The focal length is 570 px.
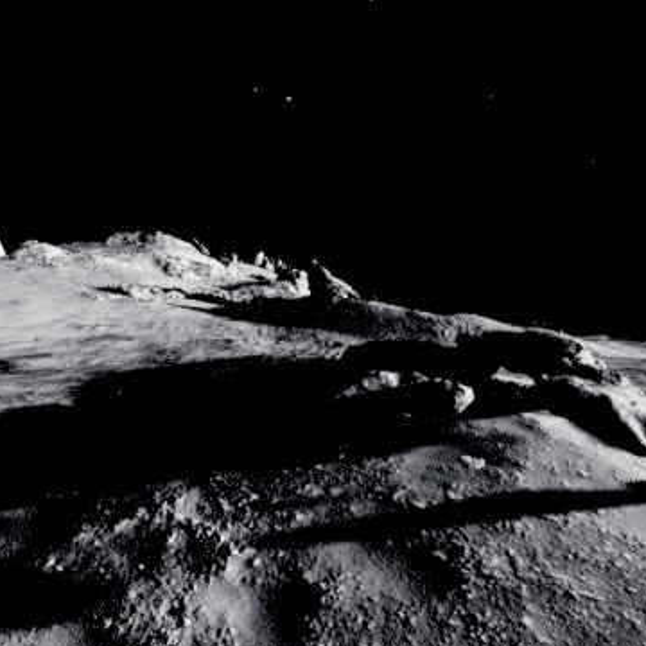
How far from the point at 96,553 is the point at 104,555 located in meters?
0.07

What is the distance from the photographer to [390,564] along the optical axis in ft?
13.2

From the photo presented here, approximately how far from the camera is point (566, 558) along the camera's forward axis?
3955 millimetres

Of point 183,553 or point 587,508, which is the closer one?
point 183,553

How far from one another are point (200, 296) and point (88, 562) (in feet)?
151

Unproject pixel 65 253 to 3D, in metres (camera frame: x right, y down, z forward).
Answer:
(-21.94, -5.49, 52.86)

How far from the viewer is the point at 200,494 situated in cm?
500

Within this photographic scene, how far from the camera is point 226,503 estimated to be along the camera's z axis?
16.1ft

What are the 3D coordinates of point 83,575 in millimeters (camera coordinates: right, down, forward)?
(-1590, 1703, 3788)

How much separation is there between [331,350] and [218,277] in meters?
30.9

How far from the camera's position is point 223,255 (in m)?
66.6

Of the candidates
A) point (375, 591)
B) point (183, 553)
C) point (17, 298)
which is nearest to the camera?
point (375, 591)

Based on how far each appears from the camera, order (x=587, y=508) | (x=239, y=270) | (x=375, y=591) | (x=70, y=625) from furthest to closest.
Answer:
1. (x=239, y=270)
2. (x=587, y=508)
3. (x=375, y=591)
4. (x=70, y=625)

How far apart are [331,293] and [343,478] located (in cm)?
3759

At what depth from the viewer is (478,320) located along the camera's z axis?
1546 inches

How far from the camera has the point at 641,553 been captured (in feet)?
13.0

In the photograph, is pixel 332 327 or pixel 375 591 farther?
pixel 332 327

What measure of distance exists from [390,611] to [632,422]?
208cm

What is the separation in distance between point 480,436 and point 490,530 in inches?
81.0

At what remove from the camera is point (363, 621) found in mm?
3451

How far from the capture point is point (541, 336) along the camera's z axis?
726 cm

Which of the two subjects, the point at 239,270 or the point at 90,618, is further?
the point at 239,270

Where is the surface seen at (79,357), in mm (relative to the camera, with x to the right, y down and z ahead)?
(-8554, 1408, 21243)
